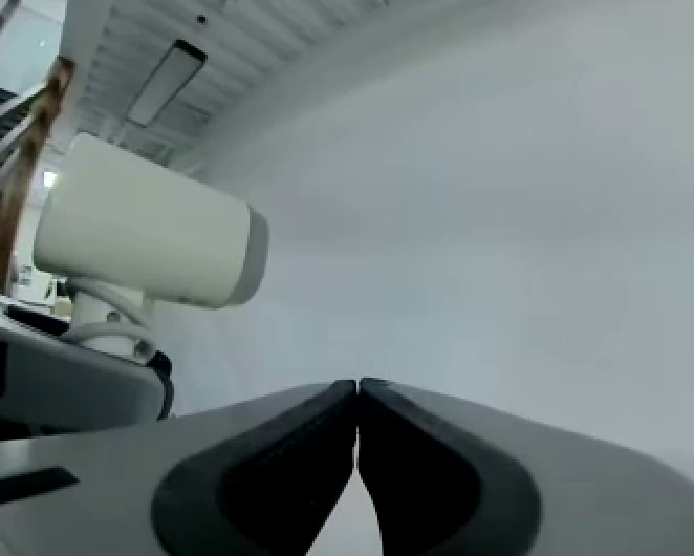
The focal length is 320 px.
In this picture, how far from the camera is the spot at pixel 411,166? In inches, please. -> 42.4
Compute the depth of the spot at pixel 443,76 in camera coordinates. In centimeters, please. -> 102.4
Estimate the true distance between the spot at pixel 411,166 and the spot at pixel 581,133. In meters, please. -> 0.574
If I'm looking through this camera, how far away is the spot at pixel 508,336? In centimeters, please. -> 80.8
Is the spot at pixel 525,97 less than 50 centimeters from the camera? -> No.
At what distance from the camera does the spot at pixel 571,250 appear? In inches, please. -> 28.4
